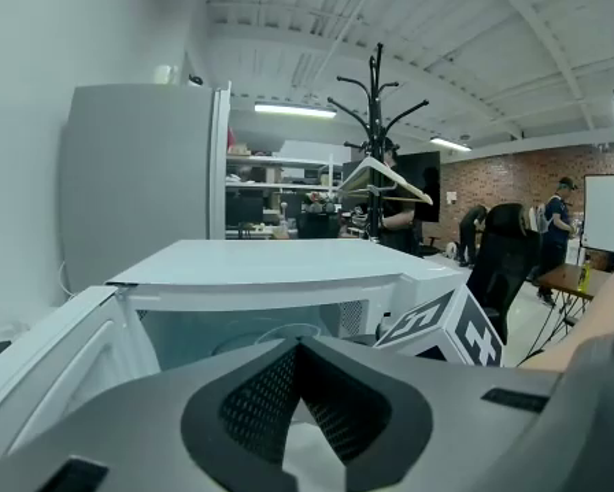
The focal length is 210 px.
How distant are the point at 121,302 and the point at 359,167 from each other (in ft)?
2.654

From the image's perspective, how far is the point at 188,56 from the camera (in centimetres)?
94.2

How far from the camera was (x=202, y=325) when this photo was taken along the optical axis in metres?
0.423

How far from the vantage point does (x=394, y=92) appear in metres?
2.459

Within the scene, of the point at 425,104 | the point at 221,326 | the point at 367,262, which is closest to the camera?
the point at 367,262

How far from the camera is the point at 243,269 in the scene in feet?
0.805

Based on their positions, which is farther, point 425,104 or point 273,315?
point 425,104

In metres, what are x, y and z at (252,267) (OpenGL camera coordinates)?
(-0.068, -0.028, -0.253)

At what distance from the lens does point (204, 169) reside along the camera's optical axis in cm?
56.5

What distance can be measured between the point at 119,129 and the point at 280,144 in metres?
3.490

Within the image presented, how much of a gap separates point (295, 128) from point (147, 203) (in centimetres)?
353.5

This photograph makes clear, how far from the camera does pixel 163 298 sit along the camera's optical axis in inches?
7.24

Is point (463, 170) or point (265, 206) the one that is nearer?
point (265, 206)

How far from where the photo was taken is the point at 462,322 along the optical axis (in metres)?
0.112

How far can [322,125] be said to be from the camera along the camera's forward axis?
138.32 inches

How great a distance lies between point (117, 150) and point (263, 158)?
266.6cm

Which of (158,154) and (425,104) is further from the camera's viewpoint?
(425,104)

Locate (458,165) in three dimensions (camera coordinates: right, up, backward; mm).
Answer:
(3641, 1892, -4112)

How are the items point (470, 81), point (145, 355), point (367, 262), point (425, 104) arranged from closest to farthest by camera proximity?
point (145, 355)
point (367, 262)
point (425, 104)
point (470, 81)

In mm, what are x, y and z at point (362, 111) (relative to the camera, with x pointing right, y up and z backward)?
(1018, 2418, -3249)

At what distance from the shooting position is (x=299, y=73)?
2.197 metres

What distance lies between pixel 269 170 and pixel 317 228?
1.779 m

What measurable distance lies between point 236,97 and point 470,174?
201.90 inches
